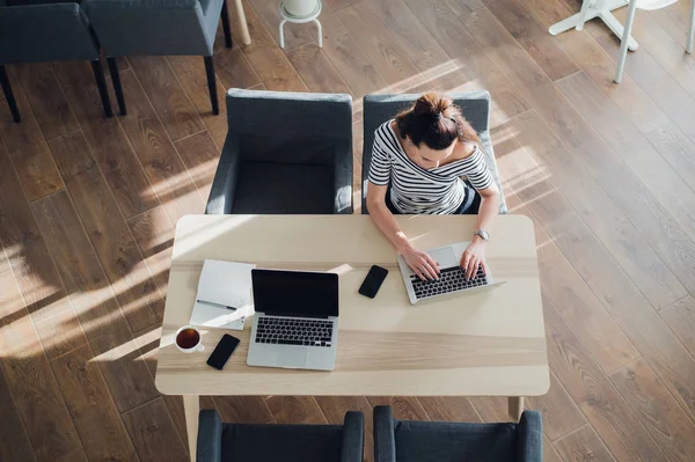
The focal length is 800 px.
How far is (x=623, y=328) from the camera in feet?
11.3

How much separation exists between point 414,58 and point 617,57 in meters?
1.07

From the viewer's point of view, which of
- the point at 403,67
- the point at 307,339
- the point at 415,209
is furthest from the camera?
the point at 403,67

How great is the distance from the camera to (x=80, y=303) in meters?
3.54

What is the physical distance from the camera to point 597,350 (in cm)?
339

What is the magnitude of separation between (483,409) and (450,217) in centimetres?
91

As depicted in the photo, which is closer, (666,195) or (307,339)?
(307,339)

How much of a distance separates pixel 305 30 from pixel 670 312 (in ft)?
7.82

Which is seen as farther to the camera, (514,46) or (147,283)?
(514,46)

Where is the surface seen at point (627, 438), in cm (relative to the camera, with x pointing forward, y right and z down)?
(318, 111, 82)

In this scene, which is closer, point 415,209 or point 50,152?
point 415,209

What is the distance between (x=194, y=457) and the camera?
2.85 m

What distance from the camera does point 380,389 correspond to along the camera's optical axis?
2482 millimetres

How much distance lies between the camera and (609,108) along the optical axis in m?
4.07

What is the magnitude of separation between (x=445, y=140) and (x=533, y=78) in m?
1.86

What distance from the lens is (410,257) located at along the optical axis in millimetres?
2682

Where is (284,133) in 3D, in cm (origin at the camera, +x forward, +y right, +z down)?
(325, -26, -39)

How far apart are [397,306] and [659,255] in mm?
1600

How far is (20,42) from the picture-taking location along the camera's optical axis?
11.9 ft

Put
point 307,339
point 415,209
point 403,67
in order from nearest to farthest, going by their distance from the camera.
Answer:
point 307,339
point 415,209
point 403,67

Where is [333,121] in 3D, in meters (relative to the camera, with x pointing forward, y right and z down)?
(3.19, -0.06, -0.44)

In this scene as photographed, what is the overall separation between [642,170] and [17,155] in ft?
10.0

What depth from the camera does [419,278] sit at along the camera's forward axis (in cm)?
267
